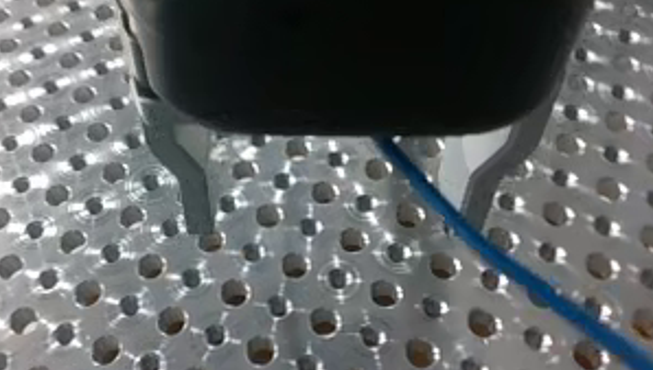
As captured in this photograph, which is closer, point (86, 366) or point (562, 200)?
point (86, 366)

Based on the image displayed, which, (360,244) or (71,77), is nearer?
(360,244)

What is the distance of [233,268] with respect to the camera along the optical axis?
0.670 feet

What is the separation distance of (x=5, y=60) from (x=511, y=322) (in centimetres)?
21.0

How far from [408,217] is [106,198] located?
0.101 m

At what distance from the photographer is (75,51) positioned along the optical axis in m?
0.259

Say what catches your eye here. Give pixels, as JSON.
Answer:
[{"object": "cable", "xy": [524, 274]}]

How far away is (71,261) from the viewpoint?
0.680ft

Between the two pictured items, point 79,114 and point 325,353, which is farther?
point 79,114

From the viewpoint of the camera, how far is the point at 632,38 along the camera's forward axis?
25.4 cm

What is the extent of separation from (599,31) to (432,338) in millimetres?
140

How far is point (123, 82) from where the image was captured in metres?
0.249

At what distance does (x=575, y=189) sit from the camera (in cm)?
21.7

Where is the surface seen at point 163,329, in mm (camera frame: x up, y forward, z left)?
(-43, 194, 48)

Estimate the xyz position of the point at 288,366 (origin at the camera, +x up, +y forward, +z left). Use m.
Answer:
(-0.051, 0.187, 0.011)

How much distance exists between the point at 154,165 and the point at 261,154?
0.123 ft

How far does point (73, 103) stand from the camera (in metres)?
0.244

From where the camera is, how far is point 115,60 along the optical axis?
256 millimetres
